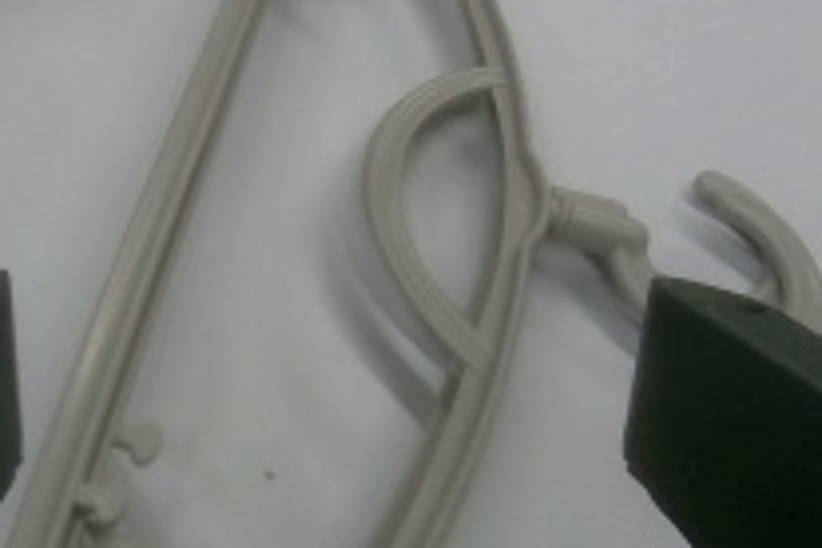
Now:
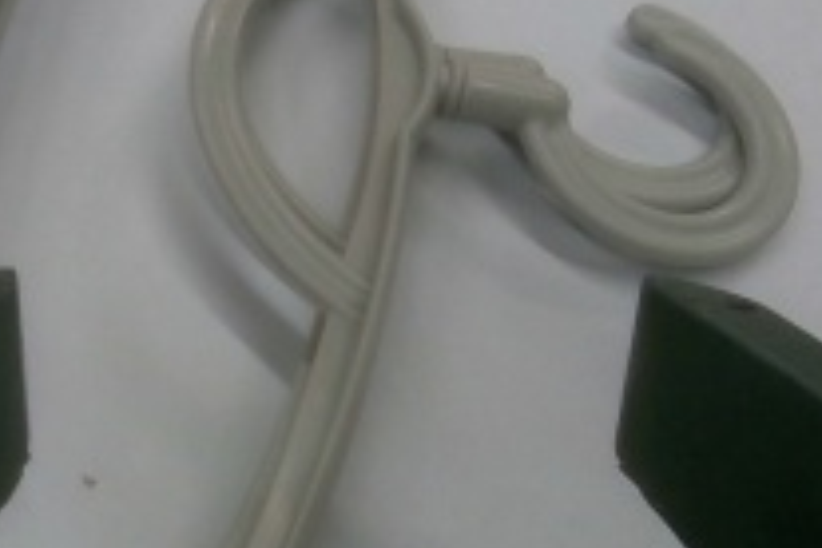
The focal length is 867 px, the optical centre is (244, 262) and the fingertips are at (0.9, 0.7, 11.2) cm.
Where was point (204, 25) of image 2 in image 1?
[376, 144]
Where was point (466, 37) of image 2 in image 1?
[569, 181]
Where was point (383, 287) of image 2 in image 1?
[507, 356]
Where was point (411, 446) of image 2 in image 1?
[517, 482]
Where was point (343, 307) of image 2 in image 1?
[476, 366]
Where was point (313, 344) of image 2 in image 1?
[449, 395]
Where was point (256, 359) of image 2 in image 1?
[399, 406]
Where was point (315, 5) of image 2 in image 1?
[447, 144]
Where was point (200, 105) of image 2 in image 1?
[373, 204]
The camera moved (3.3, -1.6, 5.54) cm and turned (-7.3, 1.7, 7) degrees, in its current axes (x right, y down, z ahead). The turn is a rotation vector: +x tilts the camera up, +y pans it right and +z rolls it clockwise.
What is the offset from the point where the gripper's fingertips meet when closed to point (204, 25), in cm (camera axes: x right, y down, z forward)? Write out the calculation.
Match in image 1: (376, 144)
Lens distortion: small
Corrected for the turn = (376, 144) rotated by (7.3, -1.7, -7) degrees = (330, 16)
Parallax in x = 330 − 204 = 126 px
Pixels from centre = 330 − 244 = 86 px
Depth = (focal length × move right − pixels from centre × move ahead) / parallax = (867 × 3.3 − 86 × 5.54) / 126 = (2861.1 − 476.44) / 126 = 2384.66 / 126 = 18.9 cm
Right of the camera = (x − centre x) × depth / focal length = (204 − 244) × 18.9 / 867 = -0.9 cm
Down from the camera = (y − centre y) × depth / focal length = (25 − 262) × 18.9 / 867 = -5.2 cm
Offset = (right, down, depth) − fingertips = (-0.9, -5.2, 18.9) − (0.9, 0.7, 11.2) = (-1.8, -5.9, 7.7) cm
Between the fingers? no
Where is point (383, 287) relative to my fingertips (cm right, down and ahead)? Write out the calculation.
Match in image 1: (507, 356)
Lens distortion: small
Corrected for the turn = (507, 356) rotated by (7.3, -1.7, -7) degrees = (481, 214)
Parallax in x = 481 − 383 = 98 px
Pixels from centre = 481 − 244 = 237 px
Depth = (focal length × move right − pixels from centre × move ahead) / parallax = (867 × 3.3 − 237 × 5.54) / 98 = (2861.1 − 1312.98) / 98 = 1548.12 / 98 = 15.8 cm
Right of the camera = (x − centre x) × depth / focal length = (383 − 244) × 15.8 / 867 = 2.5 cm
Down from the camera = (y − centre y) × depth / focal length = (287 − 262) × 15.8 / 867 = 0.5 cm
Offset = (right, down, depth) − fingertips = (2.5, 0.5, 15.8) − (0.9, 0.7, 11.2) = (1.6, -0.2, 4.6) cm
Between the fingers? no
